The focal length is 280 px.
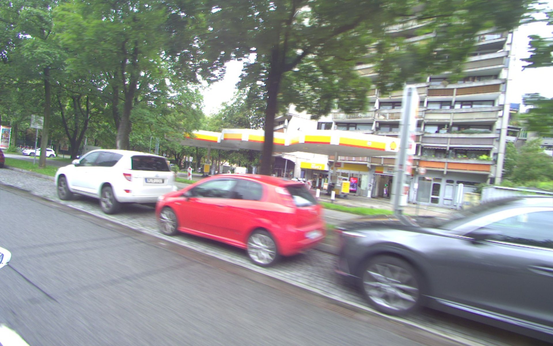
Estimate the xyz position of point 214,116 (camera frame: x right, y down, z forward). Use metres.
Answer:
(-13.01, -12.78, 58.54)

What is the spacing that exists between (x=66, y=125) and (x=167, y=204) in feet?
98.2

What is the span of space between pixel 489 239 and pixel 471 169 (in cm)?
3391

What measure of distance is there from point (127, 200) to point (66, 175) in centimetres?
298

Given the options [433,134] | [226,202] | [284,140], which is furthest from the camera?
[433,134]

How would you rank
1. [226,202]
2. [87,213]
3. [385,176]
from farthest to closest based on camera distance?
[385,176] > [87,213] > [226,202]

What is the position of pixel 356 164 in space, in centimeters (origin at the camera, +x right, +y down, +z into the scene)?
(1076, -214, 3908)

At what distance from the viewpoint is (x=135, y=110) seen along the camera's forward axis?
803 inches

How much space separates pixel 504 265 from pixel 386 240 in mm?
1212

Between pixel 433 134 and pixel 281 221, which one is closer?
pixel 281 221

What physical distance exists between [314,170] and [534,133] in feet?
118

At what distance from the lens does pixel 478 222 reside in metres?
3.34

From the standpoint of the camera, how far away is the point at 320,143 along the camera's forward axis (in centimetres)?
2209

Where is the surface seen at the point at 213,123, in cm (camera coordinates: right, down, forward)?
(-1335, -1149, 5925)

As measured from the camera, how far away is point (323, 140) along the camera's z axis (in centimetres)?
2193

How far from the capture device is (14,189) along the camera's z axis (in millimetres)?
9972

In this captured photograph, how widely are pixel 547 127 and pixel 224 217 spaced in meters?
6.96

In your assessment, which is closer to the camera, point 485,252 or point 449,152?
point 485,252

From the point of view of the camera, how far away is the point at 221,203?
212 inches

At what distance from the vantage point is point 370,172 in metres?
38.2

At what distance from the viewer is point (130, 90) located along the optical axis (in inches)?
471

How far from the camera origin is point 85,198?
9.41m
